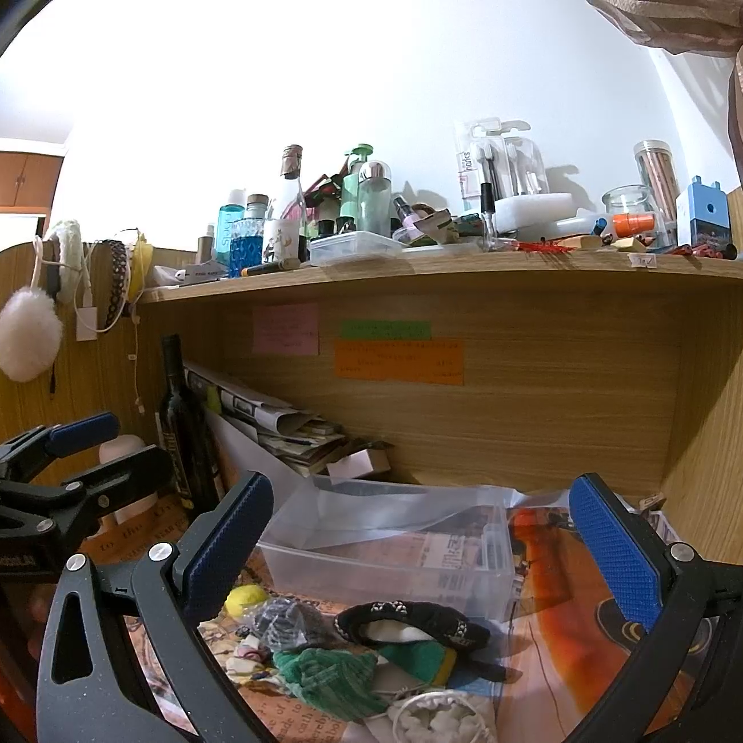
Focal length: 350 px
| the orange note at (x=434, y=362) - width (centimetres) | 6.0 |
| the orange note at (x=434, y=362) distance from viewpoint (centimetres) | 51.6 |
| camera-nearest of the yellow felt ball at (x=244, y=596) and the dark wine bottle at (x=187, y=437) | yellow felt ball |
